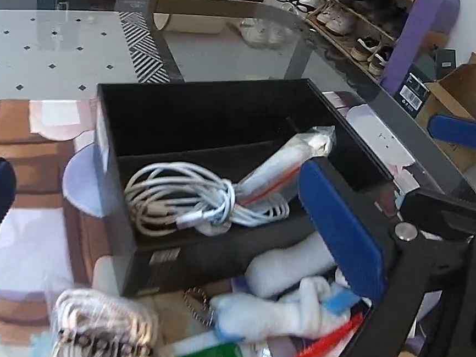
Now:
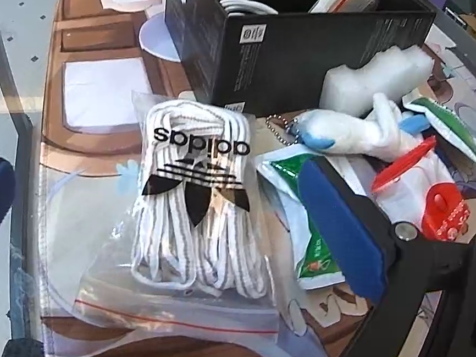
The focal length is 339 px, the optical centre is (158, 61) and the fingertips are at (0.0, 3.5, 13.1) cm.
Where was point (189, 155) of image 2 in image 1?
[92, 356]
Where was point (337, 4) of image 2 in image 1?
[277, 177]
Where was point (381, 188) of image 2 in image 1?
out of view
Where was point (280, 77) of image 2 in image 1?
[202, 260]
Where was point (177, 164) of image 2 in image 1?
out of view
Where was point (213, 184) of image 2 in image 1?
out of view
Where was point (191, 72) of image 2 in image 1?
[111, 233]
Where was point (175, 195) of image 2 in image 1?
out of view
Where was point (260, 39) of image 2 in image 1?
[174, 258]
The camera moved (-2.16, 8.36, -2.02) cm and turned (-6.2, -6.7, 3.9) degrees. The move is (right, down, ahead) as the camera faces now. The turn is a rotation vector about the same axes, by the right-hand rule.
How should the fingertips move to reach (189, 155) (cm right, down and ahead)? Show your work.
In image 1: (92, 356)
Lens distortion: too large to triangulate
Depth ≈ 14.6 cm
Right of the camera ≈ 1.4 cm
Down from the camera ≈ 4.2 cm
Offset = (right, down, depth) − fingertips = (1.4, 4.2, 14.6) − (0.0, 3.5, 13.1) = (1.4, 0.7, 1.5) cm
Between the fingers? maybe
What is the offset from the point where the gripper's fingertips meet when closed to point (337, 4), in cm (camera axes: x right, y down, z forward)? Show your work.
In image 1: (277, 177)
Lens distortion: too large to triangulate
Depth ≈ 20.1 cm
Right of the camera ≈ 12.0 cm
Down from the camera ≈ -3.8 cm
Offset = (right, down, depth) − fingertips = (12.0, -3.8, 20.1) − (0.0, 3.5, 13.1) = (12.0, -7.3, 7.0) cm
Between the fingers? no
